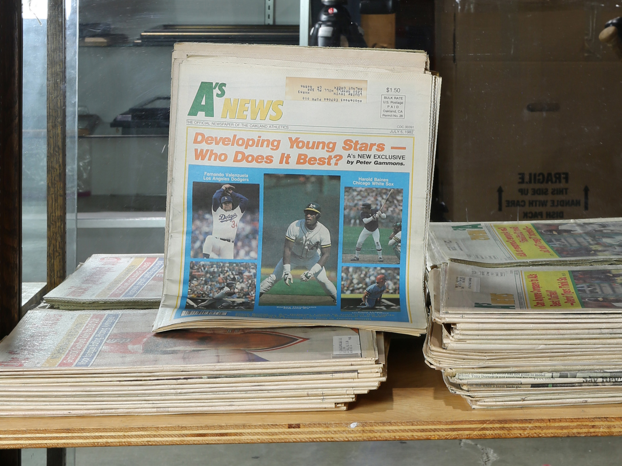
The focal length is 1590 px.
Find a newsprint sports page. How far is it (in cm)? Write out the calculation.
Pixel: (298, 188)
Edge pixels: (256, 324), (340, 49)
Span in the image = sqrt((340 - 256)^2 + (324 - 49)^2) = 288 px
Real span: about 27.2 cm
Distance = focal length * real span / span in the image = 1590 * 27.2 / 288 = 150.2 cm
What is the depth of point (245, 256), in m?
1.506
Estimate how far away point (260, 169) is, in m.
1.509
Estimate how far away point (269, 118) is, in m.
1.512
